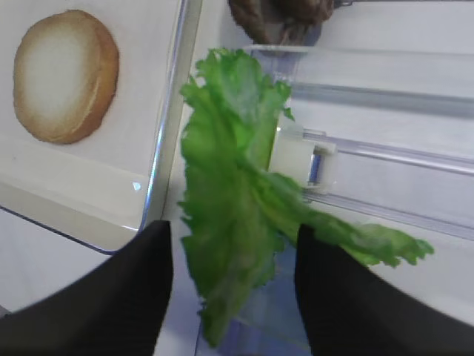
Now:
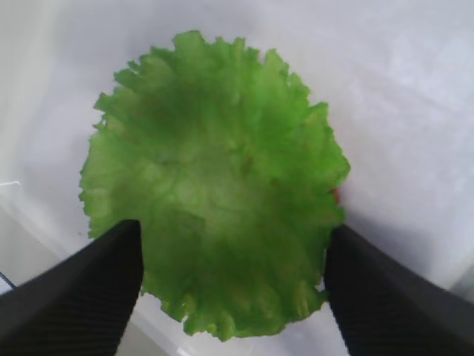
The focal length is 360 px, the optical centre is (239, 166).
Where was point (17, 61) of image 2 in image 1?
out of view
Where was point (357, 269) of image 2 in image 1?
on the gripper
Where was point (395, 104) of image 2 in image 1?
out of view
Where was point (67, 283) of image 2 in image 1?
on the gripper
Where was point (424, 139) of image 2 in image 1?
out of view
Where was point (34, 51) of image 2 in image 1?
out of view
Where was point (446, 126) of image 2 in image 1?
out of view
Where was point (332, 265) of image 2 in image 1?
on the gripper
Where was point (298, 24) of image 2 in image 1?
out of view
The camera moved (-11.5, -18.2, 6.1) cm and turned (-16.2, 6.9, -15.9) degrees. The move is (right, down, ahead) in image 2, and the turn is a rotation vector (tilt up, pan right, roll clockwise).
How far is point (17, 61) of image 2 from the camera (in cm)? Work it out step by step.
Match in image 1: out of view, so can't triangulate
Depth by eye ≈ 19.5 cm
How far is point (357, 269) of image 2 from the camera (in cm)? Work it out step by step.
Match in image 1: it moves with the camera, so can't triangulate
Depth by eye ≈ 9.5 cm
